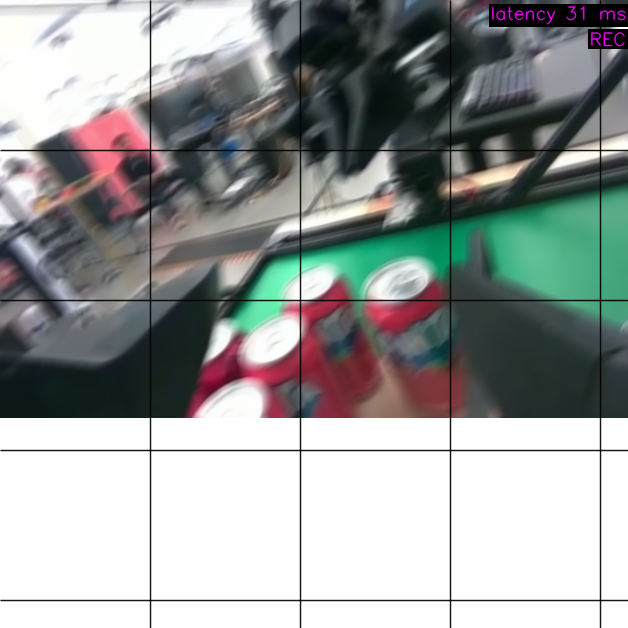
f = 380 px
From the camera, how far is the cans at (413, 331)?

approximately 10.9 inches

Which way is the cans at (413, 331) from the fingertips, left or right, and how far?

right 2.9 inches

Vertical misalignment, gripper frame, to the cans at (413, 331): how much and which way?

down 4.8 inches

